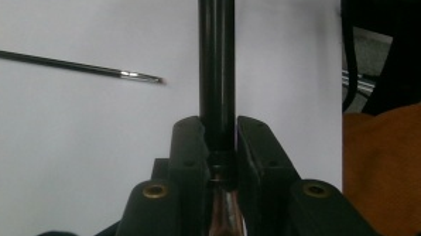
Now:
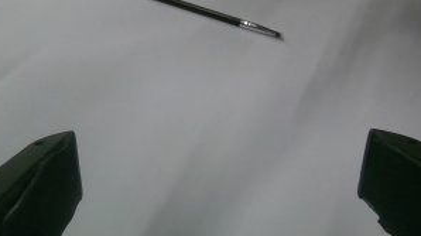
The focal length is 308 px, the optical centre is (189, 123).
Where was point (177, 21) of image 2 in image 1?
[54, 83]
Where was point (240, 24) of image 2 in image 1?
[121, 75]
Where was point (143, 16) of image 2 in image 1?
[14, 83]
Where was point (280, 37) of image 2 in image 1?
[162, 82]
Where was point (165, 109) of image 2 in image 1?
[52, 189]
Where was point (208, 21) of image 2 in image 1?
[87, 78]
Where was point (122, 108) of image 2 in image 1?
[1, 200]
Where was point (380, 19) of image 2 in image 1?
[251, 46]
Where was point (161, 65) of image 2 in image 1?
[41, 139]
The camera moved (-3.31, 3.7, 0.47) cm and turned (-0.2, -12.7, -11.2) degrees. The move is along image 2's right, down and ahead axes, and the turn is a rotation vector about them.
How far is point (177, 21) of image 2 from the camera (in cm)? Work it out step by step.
Match in image 1: (54, 83)
Lens distortion: small
With the camera's turn undone = (54, 83) rotated by (0.2, 12.7, 11.2) degrees = (138, 67)
Parallax in y = 67 - 21 = 46 px
Pixels from centre = 67 - 123 = -56 px
Depth = (focal length * move down - pixels from centre * move ahead) / parallax = (308 * 3.7 - (-56) * 0.47) / 46 = (1139.6 - (-26.32)) / 46 = 1165.92 / 46 = 25.3 cm
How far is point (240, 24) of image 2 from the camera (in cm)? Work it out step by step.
Match in image 1: (121, 75)
Lens distortion: small
With the camera's turn undone = (121, 75) rotated by (0.2, 12.7, 11.2) degrees = (200, 69)
Parallax in y = 69 - 24 = 45 px
Pixels from centre = 69 - 123 = -54 px
Depth = (focal length * move down - pixels from centre * move ahead) / parallax = (308 * 3.7 - (-54) * 0.47) / 45 = (1139.6 - (-25.38)) / 45 = 1164.98 / 45 = 25.9 cm
